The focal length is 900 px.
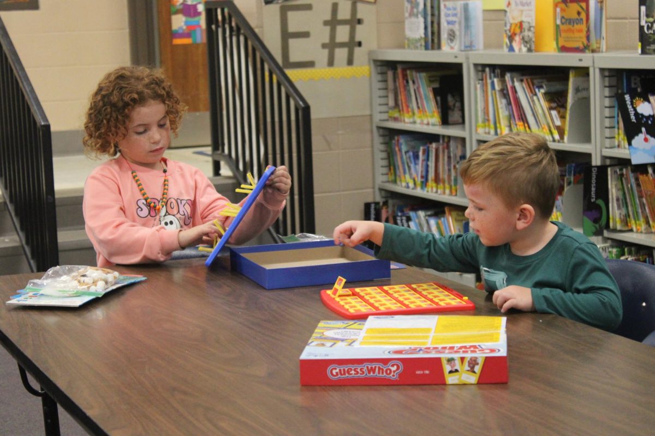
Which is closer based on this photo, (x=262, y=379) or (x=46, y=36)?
(x=262, y=379)

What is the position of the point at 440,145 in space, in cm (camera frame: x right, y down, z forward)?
(57, -36, 452)

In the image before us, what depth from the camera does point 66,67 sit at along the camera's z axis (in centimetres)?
539

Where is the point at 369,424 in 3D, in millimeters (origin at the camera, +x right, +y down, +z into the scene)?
(53, 265, 1156)

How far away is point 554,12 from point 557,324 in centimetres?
235

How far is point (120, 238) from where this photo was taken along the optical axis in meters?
2.23

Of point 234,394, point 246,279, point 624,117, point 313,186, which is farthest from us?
point 313,186

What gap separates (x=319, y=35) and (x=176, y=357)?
3.36 metres

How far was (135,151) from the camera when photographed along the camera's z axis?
2469 millimetres

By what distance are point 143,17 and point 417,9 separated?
1.87 metres

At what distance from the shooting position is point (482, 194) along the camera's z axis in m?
1.76

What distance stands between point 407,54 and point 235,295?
289 centimetres

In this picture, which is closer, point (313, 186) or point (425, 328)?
point (425, 328)

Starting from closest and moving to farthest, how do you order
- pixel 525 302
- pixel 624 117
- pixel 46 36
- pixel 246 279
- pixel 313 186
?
pixel 525 302 → pixel 246 279 → pixel 624 117 → pixel 313 186 → pixel 46 36

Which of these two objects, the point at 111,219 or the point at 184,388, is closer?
the point at 184,388

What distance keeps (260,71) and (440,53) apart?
0.86 metres

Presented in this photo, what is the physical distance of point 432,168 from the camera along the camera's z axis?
458 centimetres

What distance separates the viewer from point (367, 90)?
4.79 metres

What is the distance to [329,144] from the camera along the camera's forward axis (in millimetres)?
4723

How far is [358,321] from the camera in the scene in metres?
1.53

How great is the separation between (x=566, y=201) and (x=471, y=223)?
199 cm

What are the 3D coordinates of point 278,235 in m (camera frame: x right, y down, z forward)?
(-0.21, 0.07, 3.88)

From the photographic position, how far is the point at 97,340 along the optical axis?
158 centimetres
